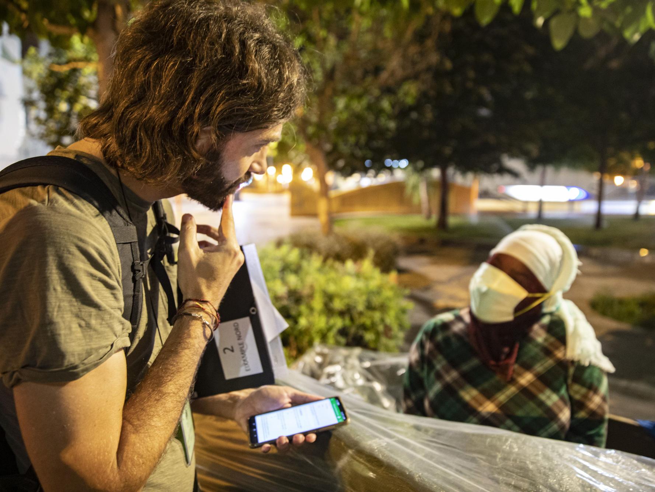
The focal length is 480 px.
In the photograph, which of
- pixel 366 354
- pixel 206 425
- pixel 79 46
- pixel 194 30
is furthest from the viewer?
pixel 79 46

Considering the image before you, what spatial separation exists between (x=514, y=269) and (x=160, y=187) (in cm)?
179

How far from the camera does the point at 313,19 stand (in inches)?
276

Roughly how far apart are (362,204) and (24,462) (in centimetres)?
2538

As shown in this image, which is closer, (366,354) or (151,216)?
(151,216)

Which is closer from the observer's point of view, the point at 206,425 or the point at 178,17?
the point at 178,17

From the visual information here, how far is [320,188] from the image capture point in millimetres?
10163

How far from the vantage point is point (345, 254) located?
31.8 ft

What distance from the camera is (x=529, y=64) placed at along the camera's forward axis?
38.4 ft

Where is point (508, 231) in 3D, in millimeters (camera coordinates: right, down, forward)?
(6442, -524, 16956)

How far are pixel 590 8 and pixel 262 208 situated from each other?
23267mm

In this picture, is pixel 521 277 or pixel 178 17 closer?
pixel 178 17

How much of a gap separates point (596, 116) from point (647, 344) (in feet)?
26.9

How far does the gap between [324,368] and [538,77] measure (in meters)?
11.7

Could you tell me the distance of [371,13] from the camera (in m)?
4.08

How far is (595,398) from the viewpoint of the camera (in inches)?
85.9

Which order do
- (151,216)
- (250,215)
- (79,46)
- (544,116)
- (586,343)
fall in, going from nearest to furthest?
(151,216)
(586,343)
(79,46)
(544,116)
(250,215)

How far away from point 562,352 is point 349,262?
2.89 metres

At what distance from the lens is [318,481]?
1533 millimetres

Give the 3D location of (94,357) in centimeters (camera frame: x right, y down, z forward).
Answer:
(-45, 22, 95)

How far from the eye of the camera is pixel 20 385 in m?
0.91

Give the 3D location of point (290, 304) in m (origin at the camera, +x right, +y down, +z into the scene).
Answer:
(-0.31, 0.49, 4.09)

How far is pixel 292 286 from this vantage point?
14.0ft
